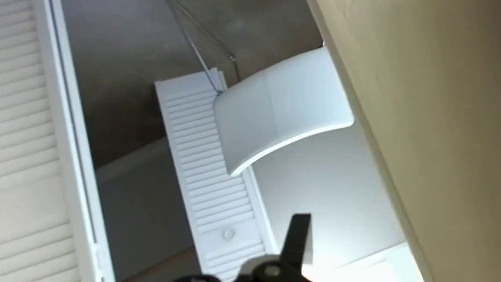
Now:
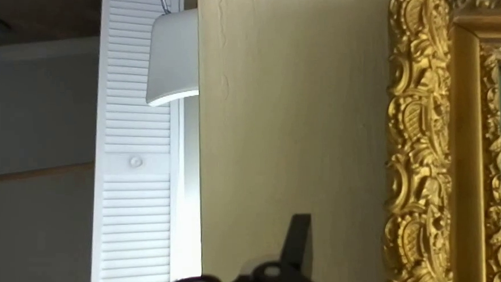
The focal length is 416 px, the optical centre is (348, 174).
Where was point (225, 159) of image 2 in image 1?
[399, 138]
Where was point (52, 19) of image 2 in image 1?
[123, 135]
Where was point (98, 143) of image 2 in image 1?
[192, 228]
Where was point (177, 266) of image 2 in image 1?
out of view
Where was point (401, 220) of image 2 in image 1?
out of view
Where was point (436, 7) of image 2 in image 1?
out of view
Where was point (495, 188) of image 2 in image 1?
out of view
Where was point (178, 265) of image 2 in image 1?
out of view
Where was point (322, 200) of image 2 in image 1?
out of view
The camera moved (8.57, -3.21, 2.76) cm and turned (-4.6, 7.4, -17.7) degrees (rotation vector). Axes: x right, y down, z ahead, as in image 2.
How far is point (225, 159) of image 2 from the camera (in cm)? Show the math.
Match in image 1: (399, 138)
Lens distortion: small
With the camera's turn undone = (399, 138) rotated by (4.6, -7.4, 17.7) degrees = (360, 114)
Parallax in x = 360 - 225 = 135 px
Pixels from centre = 360 - 348 = 12 px
Depth = (focal length * move right - pixels from centre * move ahead) / parallax = (416 * 8.57 - 12 * 2.76) / 135 = (3565.12 - 33.12) / 135 = 3532 / 135 = 26.2 cm
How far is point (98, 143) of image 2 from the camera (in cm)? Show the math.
Match in image 1: (192, 228)
Lens distortion: small
With the camera's turn undone = (192, 228) rotated by (4.6, -7.4, 17.7) degrees = (124, 136)
Parallax in x = 124 - 98 = 26 px
Pixels from centre = 124 - 348 = -224 px
Depth = (focal length * move right - pixels from centre * move ahead) / parallax = (416 * 8.57 - (-224) * 2.76) / 26 = (3565.12 - (-618.24)) / 26 = 4183.36 / 26 = 160.9 cm
